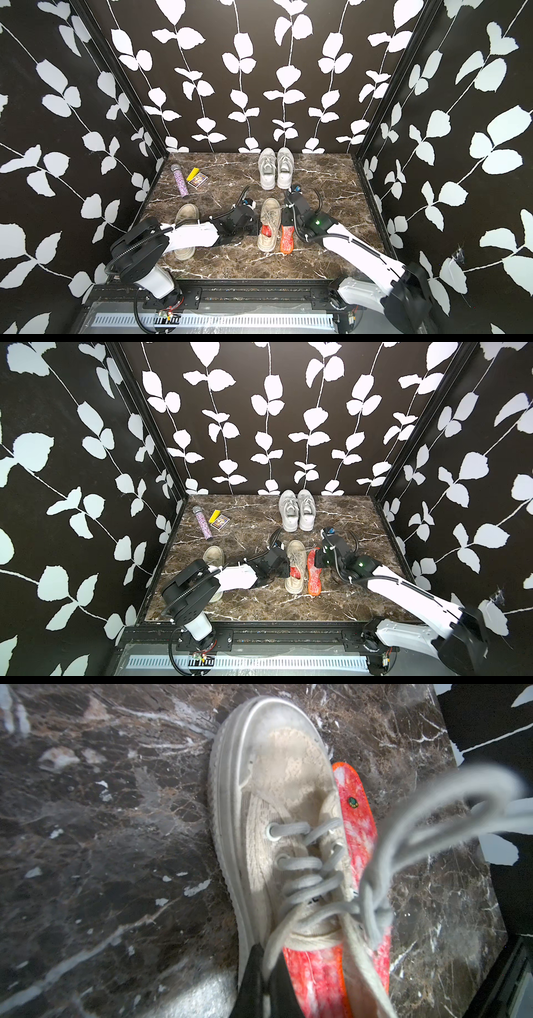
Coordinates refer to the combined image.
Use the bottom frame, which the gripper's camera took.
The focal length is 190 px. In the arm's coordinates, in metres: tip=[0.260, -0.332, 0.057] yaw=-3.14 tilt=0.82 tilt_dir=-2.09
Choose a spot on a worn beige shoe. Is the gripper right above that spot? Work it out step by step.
Worn beige shoe: at (288, 780)
Spot straight below the gripper: (232, 934)
Error right in the picture ≈ 0.019 m
Error up in the picture ≈ 0.095 m
Picture right, in the arm's axes = (cos(yaw), sin(yaw)) = (cos(-3.14), sin(-3.14)) = (-1.000, -0.002)
Picture up, in the arm's axes = (-sin(yaw), cos(yaw)) = (0.002, -1.000)
Move = error right × picture right + error up × picture up = 0.019 × (-1.000, -0.002) + 0.095 × (0.002, -1.000) = (-0.019, -0.095) m
Target = tip + move = (0.260, -0.332) + (-0.019, -0.095) = (0.241, -0.427) m
Distance to move = √((-0.019)² + (-0.095)²) = 0.097 m
Lined up (within 0.02 m)? 0.097 ≥ 0.02, so no
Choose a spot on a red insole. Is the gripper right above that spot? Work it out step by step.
Red insole: at (314, 976)
Spot straight below the gripper: (232, 934)
Error right in the picture ≈ 0.027 m
Error up in the picture ≈ -0.013 m
Picture right, in the arm's axes = (cos(yaw), sin(yaw)) = (cos(-3.14), sin(-3.14)) = (-1.000, -0.002)
Picture up, in the arm's axes = (-sin(yaw), cos(yaw)) = (0.002, -1.000)
Move = error right × picture right + error up × picture up = 0.027 × (-1.000, -0.002) + (-0.013) × (0.002, -1.000) = (-0.027, 0.013) m
Target = tip + move = (0.260, -0.332) + (-0.027, 0.013) = (0.233, -0.319) m
Distance to move = √((-0.027)² + 0.013²) = 0.030 m
Lined up (within 0.02 m)? 0.030 ≥ 0.02, so no
